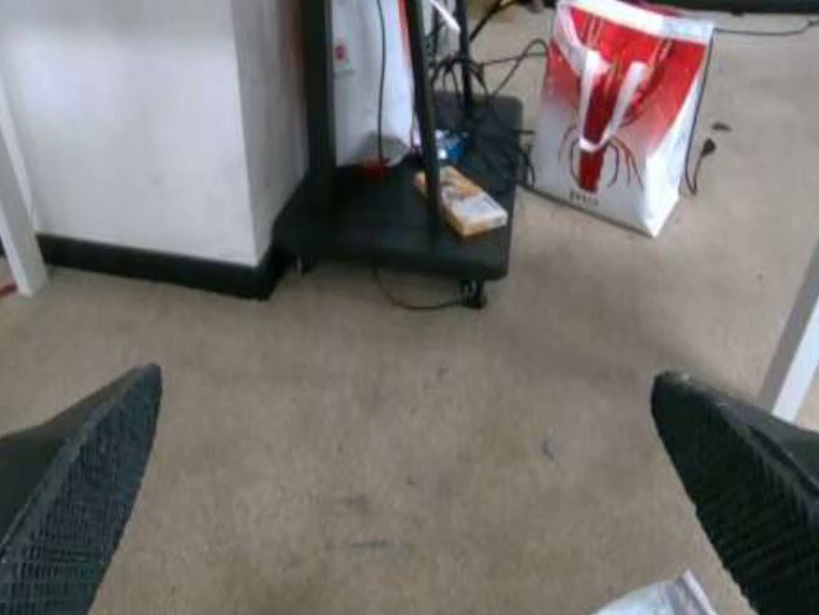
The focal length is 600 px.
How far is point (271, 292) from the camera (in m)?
1.07
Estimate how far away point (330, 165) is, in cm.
105.1
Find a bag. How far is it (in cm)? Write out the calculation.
Pixel: (620, 95)
Edge pixels: (540, 96), (691, 126)
Span in pixels = √((691 − 540)² + (126 − 96)²) = 154 px
Actual span ≈ 28.9 cm
Distance from the camera = focal length × actual span / span in pixels = 600 × 28.9 / 154 = 112.6 cm
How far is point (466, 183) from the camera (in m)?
1.13
